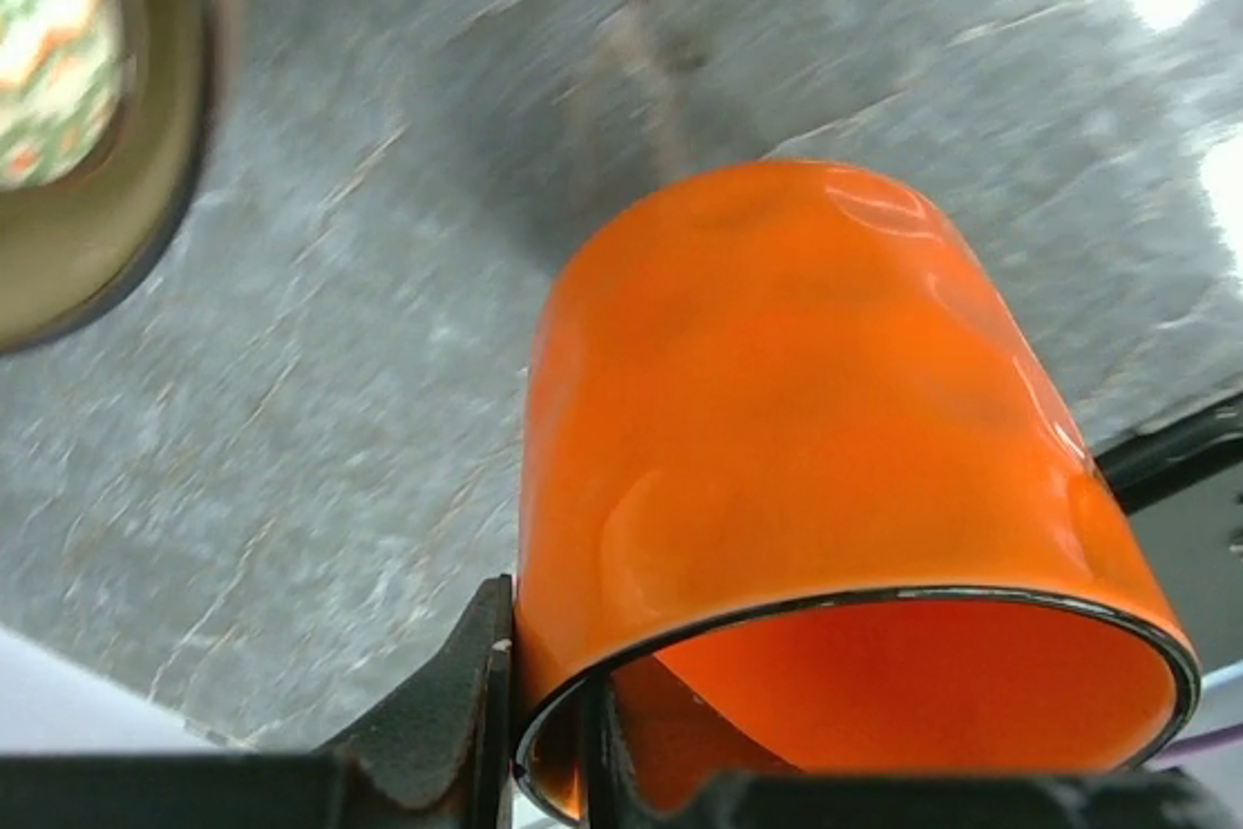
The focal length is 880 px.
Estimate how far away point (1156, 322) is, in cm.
21.7
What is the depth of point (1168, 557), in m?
0.26
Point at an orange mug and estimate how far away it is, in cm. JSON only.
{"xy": [819, 494], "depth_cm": 9.1}
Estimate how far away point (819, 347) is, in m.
0.10
